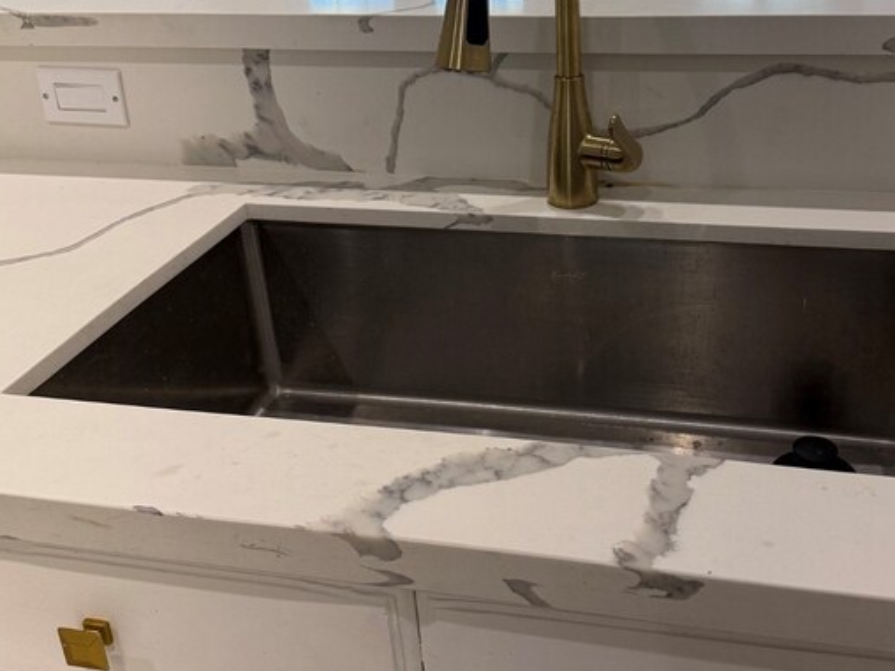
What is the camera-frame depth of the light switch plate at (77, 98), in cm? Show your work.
Opposite edges: (40, 98), (125, 98)
Real size parallel to the image plane ≈ 10.3 cm
Size in the image = 125 − 40 = 85 px
Focal length ≈ 1030 px
Distance from the camera = focal length × real size / size in the image = 1030 × 10.3 / 85 = 124.8 cm
